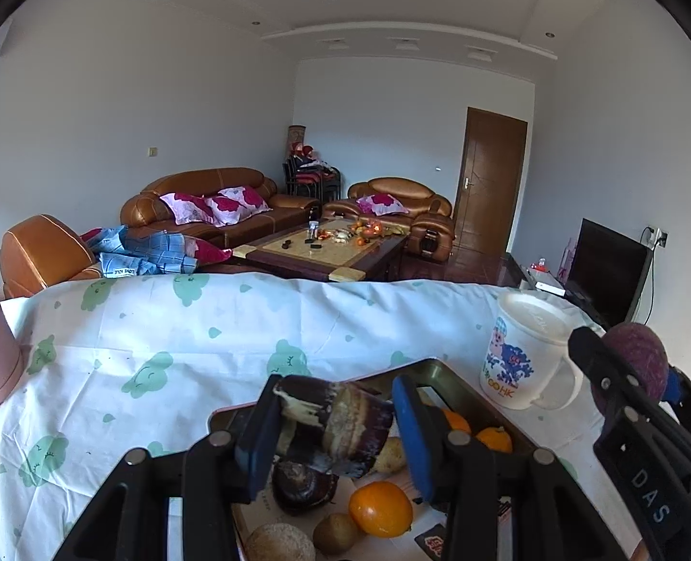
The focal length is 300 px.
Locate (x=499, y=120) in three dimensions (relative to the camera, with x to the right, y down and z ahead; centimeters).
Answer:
(218.4, -233.9, 333.7)

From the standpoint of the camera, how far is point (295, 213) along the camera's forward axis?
10.201ft

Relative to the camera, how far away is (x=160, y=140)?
2.206 m

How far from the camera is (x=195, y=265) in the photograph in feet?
4.030

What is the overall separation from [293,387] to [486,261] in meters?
4.164

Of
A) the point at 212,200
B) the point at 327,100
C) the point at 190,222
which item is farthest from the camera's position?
the point at 327,100

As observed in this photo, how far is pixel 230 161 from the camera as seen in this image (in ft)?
10.500

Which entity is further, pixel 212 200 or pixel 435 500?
pixel 212 200

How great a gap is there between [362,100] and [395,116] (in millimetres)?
571

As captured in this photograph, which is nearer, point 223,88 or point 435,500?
point 435,500

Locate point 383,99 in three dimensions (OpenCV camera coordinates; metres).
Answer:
(0.557, -2.674, 3.721)

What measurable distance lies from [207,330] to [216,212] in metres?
2.372

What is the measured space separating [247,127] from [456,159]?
112.20 inches

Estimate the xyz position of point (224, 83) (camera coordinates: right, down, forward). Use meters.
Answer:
(-1.387, -2.369, 2.697)

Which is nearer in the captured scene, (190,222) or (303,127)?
(190,222)

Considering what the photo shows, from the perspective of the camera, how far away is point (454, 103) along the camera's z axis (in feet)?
11.318

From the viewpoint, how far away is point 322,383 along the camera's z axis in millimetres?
110

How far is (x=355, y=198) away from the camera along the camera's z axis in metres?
3.722

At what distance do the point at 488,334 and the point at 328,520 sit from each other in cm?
28.5

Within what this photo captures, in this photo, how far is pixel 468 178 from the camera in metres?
3.775

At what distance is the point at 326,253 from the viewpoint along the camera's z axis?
65.06 inches

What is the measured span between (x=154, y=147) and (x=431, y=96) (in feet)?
11.744

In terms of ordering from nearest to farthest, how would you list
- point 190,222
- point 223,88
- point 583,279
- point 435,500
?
point 435,500, point 583,279, point 190,222, point 223,88
